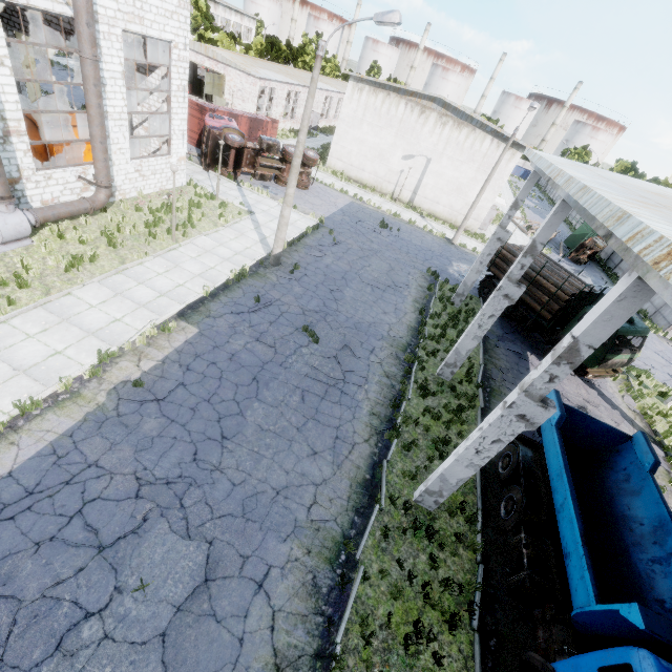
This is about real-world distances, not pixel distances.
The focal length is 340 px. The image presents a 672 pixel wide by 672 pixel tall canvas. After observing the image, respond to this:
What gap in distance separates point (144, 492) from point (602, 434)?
1285 cm

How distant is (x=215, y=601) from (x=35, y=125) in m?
20.3

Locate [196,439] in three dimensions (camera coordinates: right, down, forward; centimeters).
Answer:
(-374, 278, 904)

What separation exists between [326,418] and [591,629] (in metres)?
7.46

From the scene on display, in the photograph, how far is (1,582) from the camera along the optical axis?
600cm

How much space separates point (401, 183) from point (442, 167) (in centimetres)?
391

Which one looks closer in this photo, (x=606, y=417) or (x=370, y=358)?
(x=370, y=358)

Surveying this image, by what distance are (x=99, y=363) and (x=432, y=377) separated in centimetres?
1181

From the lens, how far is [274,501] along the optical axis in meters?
8.45

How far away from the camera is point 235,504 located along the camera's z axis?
26.7 feet

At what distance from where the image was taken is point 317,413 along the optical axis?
10922mm

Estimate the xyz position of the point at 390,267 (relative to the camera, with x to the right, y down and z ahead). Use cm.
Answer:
(341, -433, 2117)

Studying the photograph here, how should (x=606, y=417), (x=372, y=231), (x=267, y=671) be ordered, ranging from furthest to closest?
(x=372, y=231)
(x=606, y=417)
(x=267, y=671)

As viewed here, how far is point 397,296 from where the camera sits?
18547 millimetres

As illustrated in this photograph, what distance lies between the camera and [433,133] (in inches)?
1169

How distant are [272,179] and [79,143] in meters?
13.1

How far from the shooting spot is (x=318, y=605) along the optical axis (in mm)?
7141

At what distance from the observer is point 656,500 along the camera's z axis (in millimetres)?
8516

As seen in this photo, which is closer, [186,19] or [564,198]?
[564,198]

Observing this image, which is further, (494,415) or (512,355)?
(512,355)

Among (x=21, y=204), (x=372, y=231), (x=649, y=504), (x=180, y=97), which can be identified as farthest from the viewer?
(x=372, y=231)

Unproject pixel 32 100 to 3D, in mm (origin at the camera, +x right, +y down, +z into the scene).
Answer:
(-20143, -15621, 22266)

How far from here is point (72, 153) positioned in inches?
659
